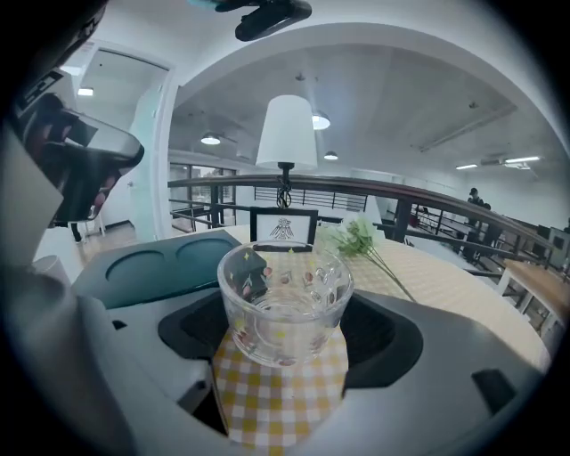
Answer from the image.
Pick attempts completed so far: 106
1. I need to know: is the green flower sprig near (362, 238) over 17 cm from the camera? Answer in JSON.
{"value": true}
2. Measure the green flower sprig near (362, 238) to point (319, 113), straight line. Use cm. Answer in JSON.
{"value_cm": 239.9}
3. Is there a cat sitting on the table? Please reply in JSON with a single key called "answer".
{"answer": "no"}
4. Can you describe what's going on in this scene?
A gripper's camera looks over a table with a yellow checked cloth, where various household items are set out. Behind the table, a dark railing borders a large, bright indoor space with ceiling lights, and someone in dark clothing can be seen in the distance.
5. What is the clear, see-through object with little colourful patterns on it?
It is a clear bowl-like container decorated with small colourful patterns.
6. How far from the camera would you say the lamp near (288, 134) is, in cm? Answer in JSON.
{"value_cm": 25.7}
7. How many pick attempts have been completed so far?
So far, 106 pick attempts have been completed.
